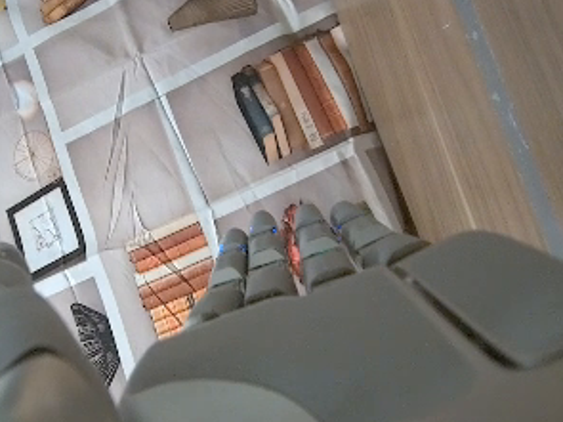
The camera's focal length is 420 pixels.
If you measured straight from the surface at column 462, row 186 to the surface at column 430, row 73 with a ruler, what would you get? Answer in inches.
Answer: about 3.4 in
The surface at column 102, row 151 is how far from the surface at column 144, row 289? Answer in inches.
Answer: about 7.1 in
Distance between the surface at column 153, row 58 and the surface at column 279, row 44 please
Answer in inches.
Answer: about 6.7 in
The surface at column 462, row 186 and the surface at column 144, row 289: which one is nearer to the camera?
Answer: the surface at column 462, row 186
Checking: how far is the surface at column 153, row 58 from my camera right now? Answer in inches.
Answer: about 21.6 in
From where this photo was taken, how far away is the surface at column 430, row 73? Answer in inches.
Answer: about 14.2 in
